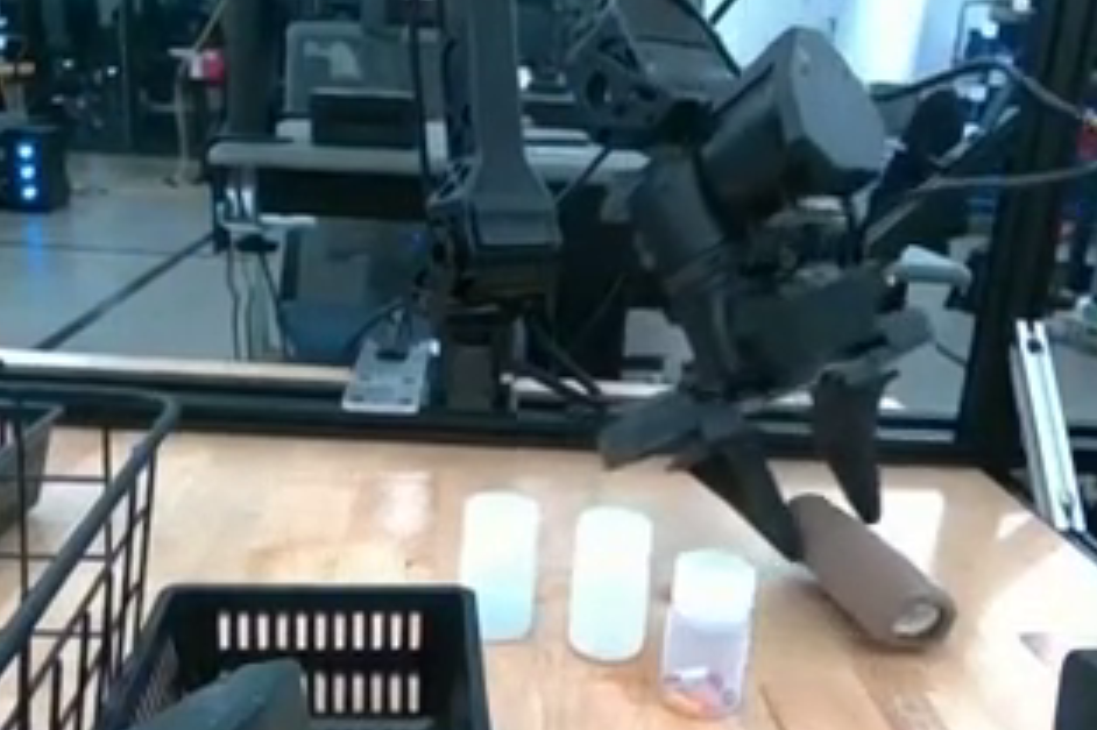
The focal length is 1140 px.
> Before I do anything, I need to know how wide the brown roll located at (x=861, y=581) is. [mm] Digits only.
40
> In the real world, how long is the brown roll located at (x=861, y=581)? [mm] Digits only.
99
